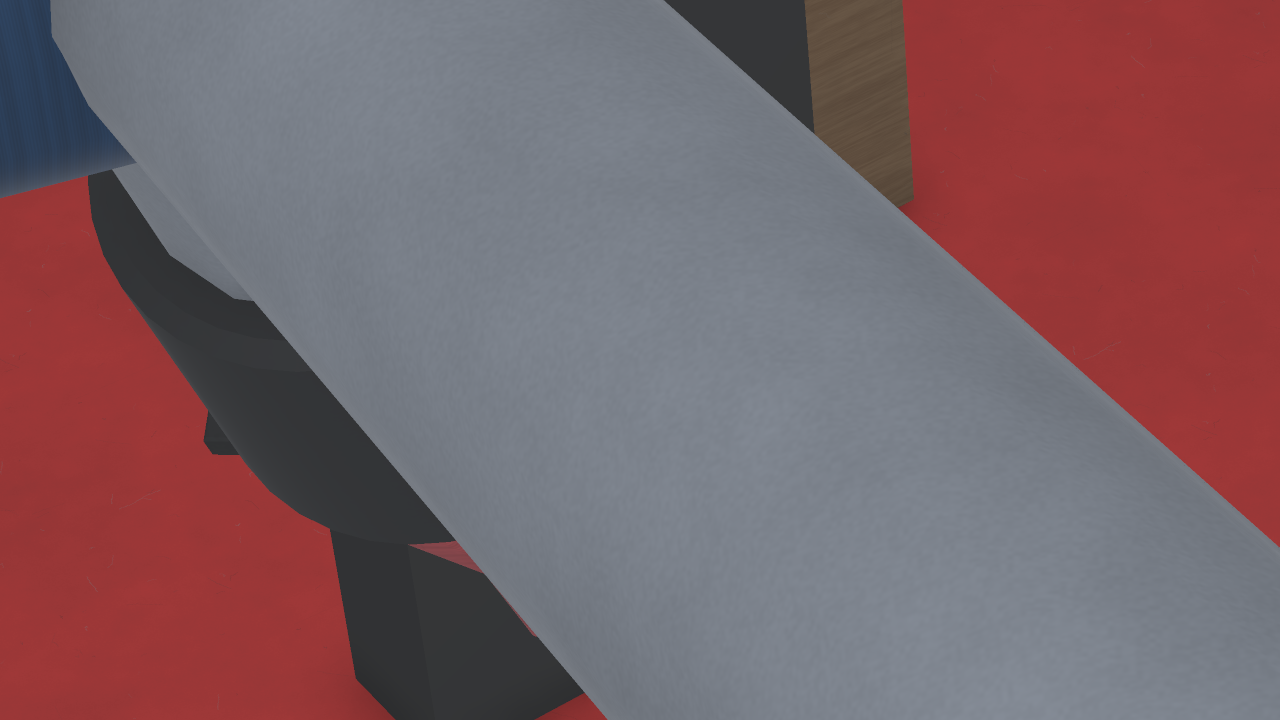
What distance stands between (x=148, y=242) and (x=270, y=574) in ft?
5.379

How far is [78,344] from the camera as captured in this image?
2384 millimetres

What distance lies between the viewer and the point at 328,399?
597mm

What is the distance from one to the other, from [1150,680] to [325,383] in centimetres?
13.7

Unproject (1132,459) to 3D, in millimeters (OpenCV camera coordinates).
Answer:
(42, 8, 380)

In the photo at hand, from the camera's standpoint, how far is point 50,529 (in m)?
2.271

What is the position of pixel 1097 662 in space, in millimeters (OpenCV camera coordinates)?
(36, 24, 353)

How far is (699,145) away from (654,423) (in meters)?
0.037

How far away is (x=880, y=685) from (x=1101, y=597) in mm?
19

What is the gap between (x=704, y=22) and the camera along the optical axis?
77.18 inches

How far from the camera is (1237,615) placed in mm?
357

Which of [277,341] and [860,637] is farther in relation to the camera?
[277,341]

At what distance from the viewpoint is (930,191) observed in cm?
242.3

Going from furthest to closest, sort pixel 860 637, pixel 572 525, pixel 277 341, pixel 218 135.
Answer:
pixel 277 341 → pixel 218 135 → pixel 572 525 → pixel 860 637

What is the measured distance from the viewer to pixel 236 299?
59.3 centimetres

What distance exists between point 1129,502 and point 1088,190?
2053 mm

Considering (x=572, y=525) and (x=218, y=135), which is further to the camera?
(x=218, y=135)

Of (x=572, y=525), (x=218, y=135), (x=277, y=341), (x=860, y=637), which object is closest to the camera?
(x=860, y=637)

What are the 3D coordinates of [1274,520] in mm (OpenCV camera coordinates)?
(312, 79, 2198)

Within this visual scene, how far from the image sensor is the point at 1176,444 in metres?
2.248

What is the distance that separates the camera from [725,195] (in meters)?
0.415

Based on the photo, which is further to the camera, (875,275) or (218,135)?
(218,135)
